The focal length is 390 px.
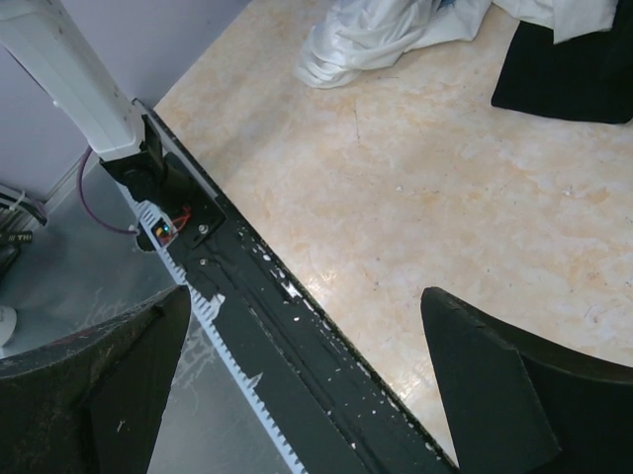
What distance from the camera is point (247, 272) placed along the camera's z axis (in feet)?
1.684

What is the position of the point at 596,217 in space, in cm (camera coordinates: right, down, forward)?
(26.8, -2.2, 36.6)

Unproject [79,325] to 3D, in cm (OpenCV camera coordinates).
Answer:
(-37.7, 13.6, 61.2)

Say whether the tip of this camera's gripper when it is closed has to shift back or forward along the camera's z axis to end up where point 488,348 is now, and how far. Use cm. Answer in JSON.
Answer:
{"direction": "back", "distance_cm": 5.4}

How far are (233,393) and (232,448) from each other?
0.059 meters

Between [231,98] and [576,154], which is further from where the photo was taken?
[231,98]

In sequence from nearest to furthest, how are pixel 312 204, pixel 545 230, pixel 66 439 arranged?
1. pixel 66 439
2. pixel 545 230
3. pixel 312 204

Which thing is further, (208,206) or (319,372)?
(208,206)

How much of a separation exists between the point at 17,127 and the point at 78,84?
433 millimetres

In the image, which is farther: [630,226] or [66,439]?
[630,226]

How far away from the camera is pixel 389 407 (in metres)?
0.385

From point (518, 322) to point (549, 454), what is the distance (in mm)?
330

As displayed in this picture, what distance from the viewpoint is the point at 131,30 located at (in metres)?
0.694

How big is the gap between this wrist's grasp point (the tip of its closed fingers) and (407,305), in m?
0.287

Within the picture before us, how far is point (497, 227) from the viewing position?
15.85 inches

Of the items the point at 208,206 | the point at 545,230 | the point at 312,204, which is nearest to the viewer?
the point at 545,230

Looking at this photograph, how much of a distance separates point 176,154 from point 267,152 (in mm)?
190

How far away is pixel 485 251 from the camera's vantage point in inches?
15.72

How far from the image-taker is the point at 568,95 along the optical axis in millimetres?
409

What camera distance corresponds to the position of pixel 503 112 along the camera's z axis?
1.451 ft

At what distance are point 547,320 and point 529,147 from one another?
186 millimetres

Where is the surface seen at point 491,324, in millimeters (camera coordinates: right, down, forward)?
(47, 22, 103)

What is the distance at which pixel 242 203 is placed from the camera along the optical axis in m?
0.563

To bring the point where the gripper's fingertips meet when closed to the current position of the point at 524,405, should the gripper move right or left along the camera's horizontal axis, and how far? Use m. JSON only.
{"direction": "right", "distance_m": 0.047}

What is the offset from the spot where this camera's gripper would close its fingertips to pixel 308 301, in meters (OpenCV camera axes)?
(-0.006, 0.053, 0.315)

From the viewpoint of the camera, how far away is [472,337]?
104 mm

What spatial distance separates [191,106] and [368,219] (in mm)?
428
